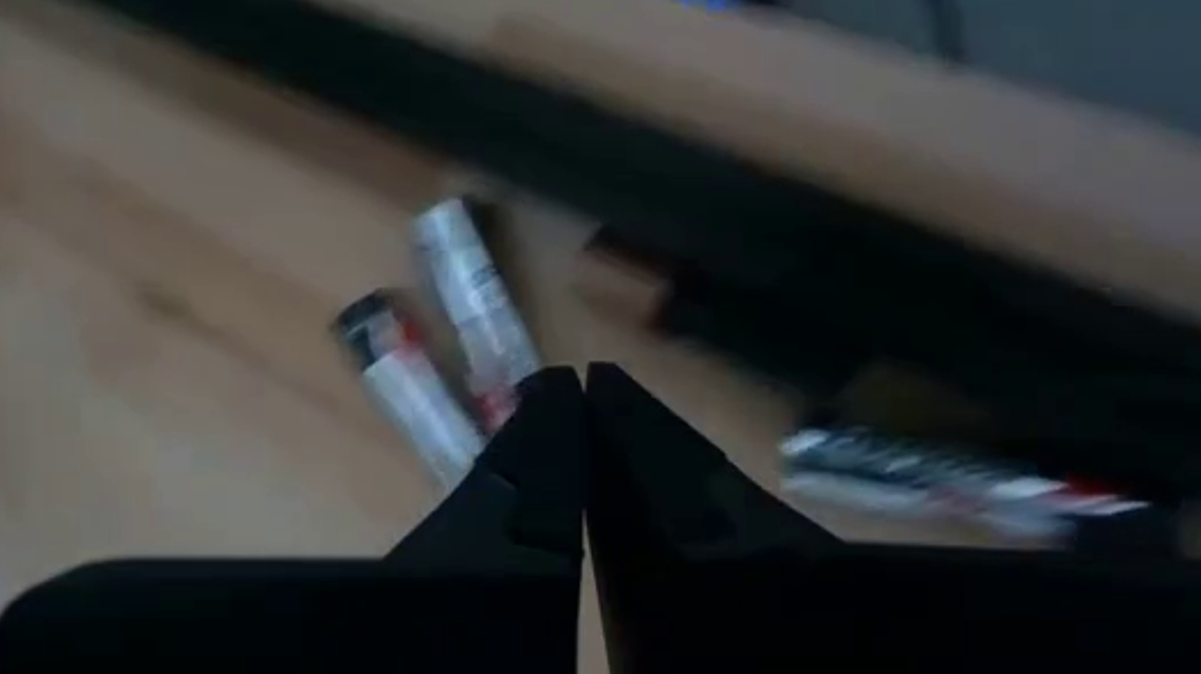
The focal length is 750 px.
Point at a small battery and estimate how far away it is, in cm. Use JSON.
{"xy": [376, 330], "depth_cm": 14.9}
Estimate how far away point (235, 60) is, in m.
0.157
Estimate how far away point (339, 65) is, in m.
0.143
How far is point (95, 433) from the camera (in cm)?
20.4
